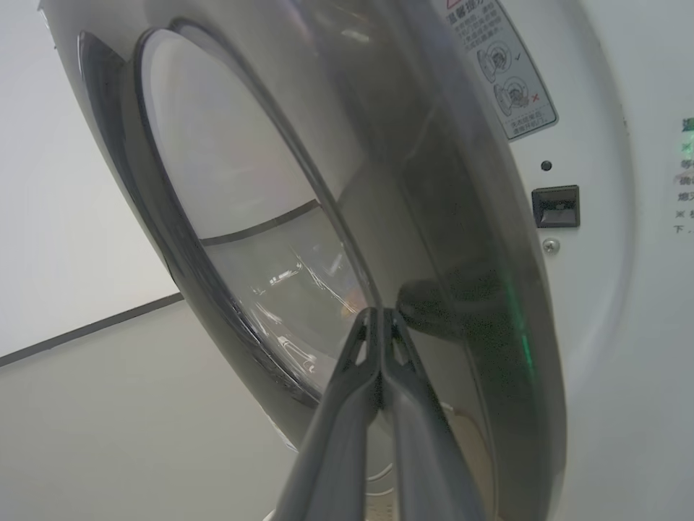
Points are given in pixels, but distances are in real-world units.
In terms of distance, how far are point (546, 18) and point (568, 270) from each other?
4.13 inches

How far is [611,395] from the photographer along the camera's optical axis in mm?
159

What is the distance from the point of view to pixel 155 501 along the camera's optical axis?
63.3 centimetres

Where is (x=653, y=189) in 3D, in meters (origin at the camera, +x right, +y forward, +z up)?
(0.105, 0.111, 0.024)

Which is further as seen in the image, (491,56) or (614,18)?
(491,56)

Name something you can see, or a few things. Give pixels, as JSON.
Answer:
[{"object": "door", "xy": [455, 239]}]

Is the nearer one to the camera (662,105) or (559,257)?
(662,105)

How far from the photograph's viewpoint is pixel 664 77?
97mm

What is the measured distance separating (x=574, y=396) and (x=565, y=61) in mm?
160

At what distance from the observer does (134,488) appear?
0.669 meters

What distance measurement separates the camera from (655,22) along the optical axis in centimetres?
9.3

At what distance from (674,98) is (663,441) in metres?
0.152

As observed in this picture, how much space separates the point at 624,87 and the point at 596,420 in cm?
15.8

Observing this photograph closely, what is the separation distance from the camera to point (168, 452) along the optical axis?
28.85 inches

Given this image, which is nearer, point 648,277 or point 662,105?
point 662,105

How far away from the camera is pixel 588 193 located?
13.6 centimetres

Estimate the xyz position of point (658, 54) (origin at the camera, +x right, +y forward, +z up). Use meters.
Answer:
(0.094, 0.096, 0.062)

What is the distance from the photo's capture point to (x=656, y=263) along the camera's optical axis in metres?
0.121
